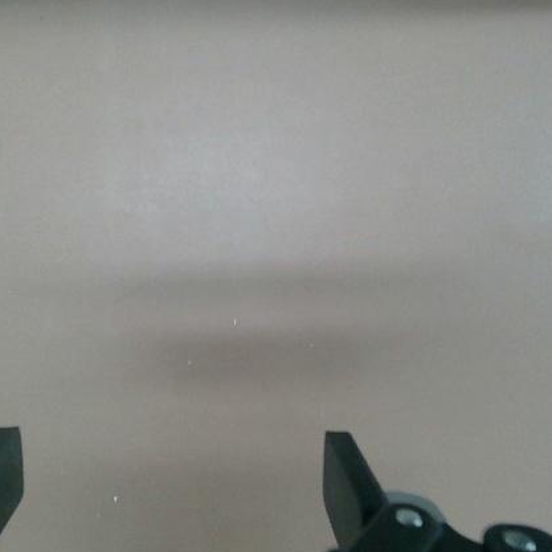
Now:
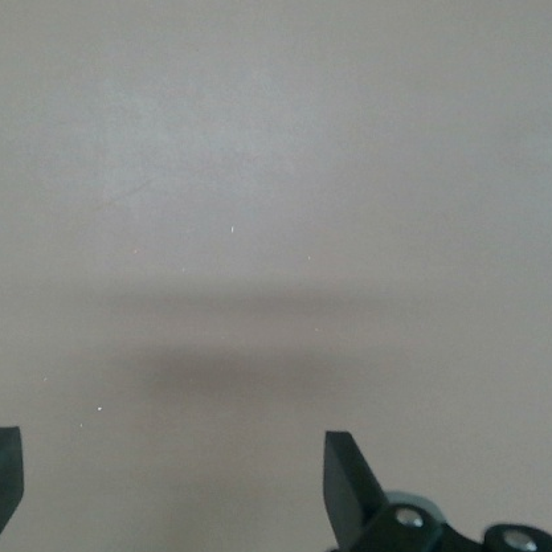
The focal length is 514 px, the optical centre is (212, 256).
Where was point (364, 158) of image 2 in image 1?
[361, 247]
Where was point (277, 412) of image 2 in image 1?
[289, 496]
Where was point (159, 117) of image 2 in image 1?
[160, 218]
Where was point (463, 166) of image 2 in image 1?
[459, 250]
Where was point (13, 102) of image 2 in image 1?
[21, 211]
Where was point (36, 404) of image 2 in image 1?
[55, 497]
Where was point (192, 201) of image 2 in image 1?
[196, 297]
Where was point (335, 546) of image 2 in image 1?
on the gripper
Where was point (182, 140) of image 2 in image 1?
[182, 240]
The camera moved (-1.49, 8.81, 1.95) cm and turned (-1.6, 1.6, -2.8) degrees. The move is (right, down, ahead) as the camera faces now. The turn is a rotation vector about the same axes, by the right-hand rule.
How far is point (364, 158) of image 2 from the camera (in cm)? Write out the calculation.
Match in image 1: (361, 247)
Lens distortion: small
Corrected for the turn = (361, 247) rotated by (1.6, -1.6, 2.8) degrees = (346, 240)
Parallax in y = 240 − 158 = 82 px
Pixels from centre = 240 − 256 = -16 px
Depth = (focal length × move down − pixels from centre × move ahead) ÷ parallax = (514 × 8.81 − (-16) × 1.95) ÷ 82 = (4528.34 − (-31.2)) ÷ 82 = 4559.54 ÷ 82 = 55.6 cm
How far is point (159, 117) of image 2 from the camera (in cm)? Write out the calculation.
Match in image 1: (160, 218)
Lens distortion: small
Corrected for the turn = (160, 218) rotated by (1.6, -1.6, 2.8) degrees = (148, 201)
Parallax in y = 201 − 117 = 84 px
Pixels from centre = 201 − 256 = -55 px
Depth = (focal length × move down − pixels from centre × move ahead) ÷ parallax = (514 × 8.81 − (-55) × 1.95) ÷ 84 = (4528.34 − (-107.25)) ÷ 84 = 4635.59 ÷ 84 = 55.2 cm
